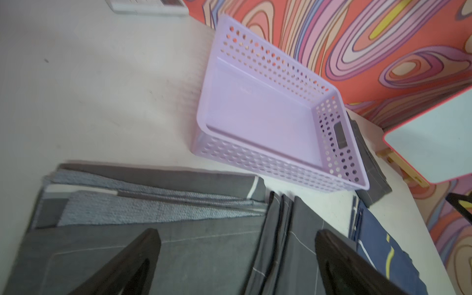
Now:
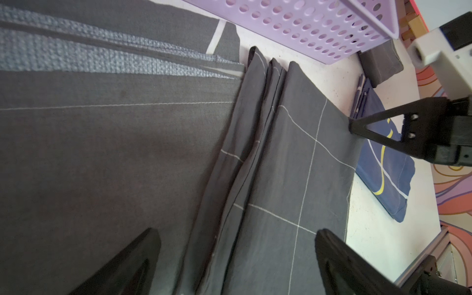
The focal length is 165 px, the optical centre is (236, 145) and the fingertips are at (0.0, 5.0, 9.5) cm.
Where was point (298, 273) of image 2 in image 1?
out of view
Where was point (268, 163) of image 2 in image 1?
[284, 279]
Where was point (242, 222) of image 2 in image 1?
out of view
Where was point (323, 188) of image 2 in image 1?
out of view
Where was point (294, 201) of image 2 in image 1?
out of view
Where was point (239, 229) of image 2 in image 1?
out of view
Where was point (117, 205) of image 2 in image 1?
out of view
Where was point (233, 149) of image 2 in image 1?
[260, 267]
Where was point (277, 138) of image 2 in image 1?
[289, 258]
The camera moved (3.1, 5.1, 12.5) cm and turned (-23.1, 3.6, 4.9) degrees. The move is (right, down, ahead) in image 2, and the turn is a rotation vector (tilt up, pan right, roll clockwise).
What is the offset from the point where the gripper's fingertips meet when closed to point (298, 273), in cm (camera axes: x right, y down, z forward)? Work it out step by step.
In image 1: out of view, so can't triangulate
Estimated depth ≈ 16.6 cm
Right of the camera ≈ 6.3 cm
Down from the camera ≈ 12.1 cm
Offset = (right, down, depth) − fingertips = (6.3, 12.1, 16.6) − (0.0, 5.0, 9.5) = (6.3, 7.1, 7.1) cm
Between the fingers? no
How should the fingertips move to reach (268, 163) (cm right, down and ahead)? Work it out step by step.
In image 1: (284, 279)
Lens distortion: small, but non-square pixels can throw off triangulation
Estimated depth ≈ 15.8 cm
Right of the camera = (x − centre x) × depth / focal length = (268 − 236) × 15.8 / 165 = 3.1 cm
Down from the camera = (y − centre y) × depth / focal length = (163 − 145) × 15.8 / 165 = 1.7 cm
Offset = (right, down, depth) − fingertips = (3.1, 1.7, 15.8) − (0.0, 5.0, 9.5) = (3.1, -3.3, 6.3) cm
Between the fingers? no
